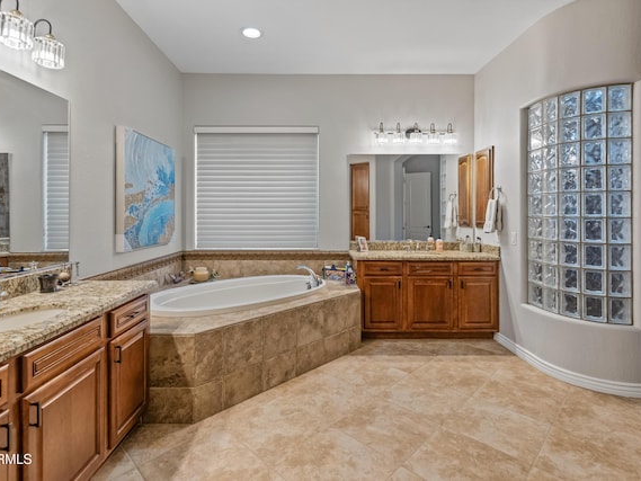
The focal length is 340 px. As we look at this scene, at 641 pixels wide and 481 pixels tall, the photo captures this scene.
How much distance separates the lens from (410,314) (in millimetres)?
3632

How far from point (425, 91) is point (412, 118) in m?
0.34

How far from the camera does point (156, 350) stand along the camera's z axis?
2.11 m

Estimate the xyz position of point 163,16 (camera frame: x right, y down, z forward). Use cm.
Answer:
(-129, -185, 281)

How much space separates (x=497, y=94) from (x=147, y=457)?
4.23 metres

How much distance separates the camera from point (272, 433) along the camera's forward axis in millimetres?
2048

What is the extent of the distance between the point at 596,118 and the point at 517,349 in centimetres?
206

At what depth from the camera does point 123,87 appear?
274cm

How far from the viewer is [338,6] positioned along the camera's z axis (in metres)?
2.72

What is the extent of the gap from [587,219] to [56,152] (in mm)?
3669

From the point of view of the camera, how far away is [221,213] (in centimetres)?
408

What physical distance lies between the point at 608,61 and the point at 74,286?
393 cm

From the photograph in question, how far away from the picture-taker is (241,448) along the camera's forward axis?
1909mm

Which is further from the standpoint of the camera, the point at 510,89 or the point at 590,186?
the point at 510,89

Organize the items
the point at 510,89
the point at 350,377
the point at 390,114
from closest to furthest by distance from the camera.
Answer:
the point at 350,377 < the point at 510,89 < the point at 390,114

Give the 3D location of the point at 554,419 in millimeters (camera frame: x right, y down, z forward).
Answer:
(1499, 1148, 2248)

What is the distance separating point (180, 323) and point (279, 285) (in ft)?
5.29

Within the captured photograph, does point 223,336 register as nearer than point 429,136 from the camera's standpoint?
Yes

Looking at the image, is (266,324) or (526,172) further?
(526,172)

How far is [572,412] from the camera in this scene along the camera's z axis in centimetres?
233

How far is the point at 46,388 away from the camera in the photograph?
1.26m

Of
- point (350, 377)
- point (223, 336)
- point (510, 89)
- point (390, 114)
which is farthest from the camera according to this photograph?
point (390, 114)

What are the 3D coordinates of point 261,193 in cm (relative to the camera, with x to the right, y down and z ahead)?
(-70, -56, 410)
